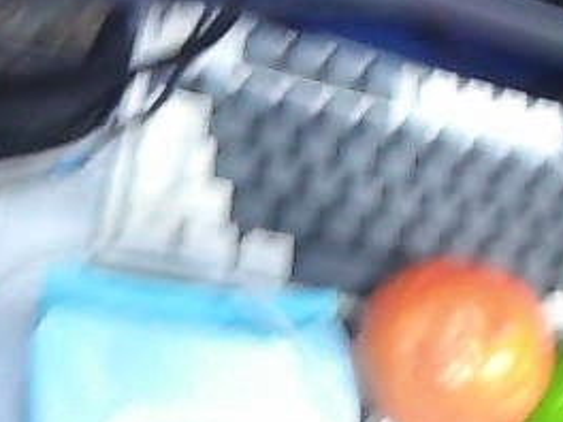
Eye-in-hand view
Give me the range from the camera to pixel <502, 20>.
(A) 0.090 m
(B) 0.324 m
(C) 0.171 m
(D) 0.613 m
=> (B) 0.324 m
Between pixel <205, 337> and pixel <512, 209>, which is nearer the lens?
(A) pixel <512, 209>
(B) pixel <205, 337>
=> (B) pixel <205, 337>
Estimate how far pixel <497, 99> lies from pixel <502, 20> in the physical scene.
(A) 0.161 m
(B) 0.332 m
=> (A) 0.161 m
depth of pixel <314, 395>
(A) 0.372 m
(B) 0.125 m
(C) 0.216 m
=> (A) 0.372 m
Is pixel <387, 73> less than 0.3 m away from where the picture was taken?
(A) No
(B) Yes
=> (A) No
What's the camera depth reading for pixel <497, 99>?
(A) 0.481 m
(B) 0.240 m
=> (A) 0.481 m
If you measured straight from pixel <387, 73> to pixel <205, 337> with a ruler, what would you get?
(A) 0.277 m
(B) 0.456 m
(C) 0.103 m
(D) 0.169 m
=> (D) 0.169 m
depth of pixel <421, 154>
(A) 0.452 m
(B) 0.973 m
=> (A) 0.452 m
